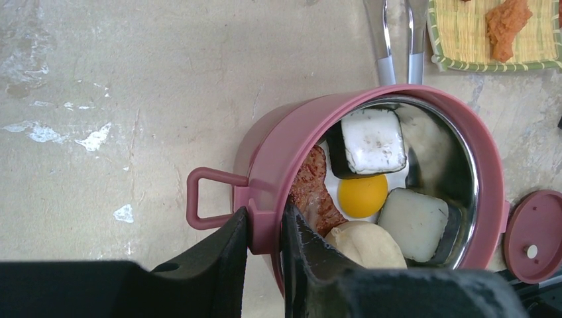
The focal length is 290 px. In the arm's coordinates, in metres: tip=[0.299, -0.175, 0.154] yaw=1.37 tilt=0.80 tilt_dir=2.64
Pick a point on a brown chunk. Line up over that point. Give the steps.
Brown chunk: at (508, 16)
Where the gripper would land: (270, 208)
Offset right in the picture ≈ 0.303 m
Offset up in the picture ≈ 0.175 m
Picture right, in the arm's axes = (cos(yaw), sin(yaw)) = (cos(1.37), sin(1.37)) = (0.199, 0.980)
Picture up, in the arm's axes = (-sin(yaw), cos(yaw)) = (-0.980, 0.199)
Move = offset right · picture right + offset up · picture up = 0.303 · (0.199, 0.980) + 0.175 · (-0.980, 0.199) = (-0.111, 0.332) m
Target = tip + move = (0.299, -0.175) + (-0.111, 0.332) = (0.188, 0.157) m
Length of the move = √((-0.111)² + 0.332²) = 0.350 m
Lined up already (within 0.02 m)? 0.350 ≥ 0.02, so no
